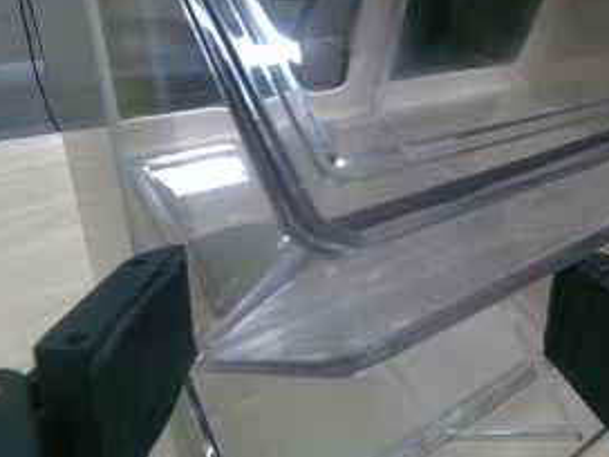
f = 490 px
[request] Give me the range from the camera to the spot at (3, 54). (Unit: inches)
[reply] 51.5 in
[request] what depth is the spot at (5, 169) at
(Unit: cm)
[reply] 36.5 cm
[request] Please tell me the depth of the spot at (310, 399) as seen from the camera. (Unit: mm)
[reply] 258 mm
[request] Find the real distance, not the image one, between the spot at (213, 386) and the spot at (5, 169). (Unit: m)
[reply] 0.240 m
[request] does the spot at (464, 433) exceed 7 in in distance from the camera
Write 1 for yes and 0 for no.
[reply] 1
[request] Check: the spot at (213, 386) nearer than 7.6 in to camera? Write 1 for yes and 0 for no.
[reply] 0
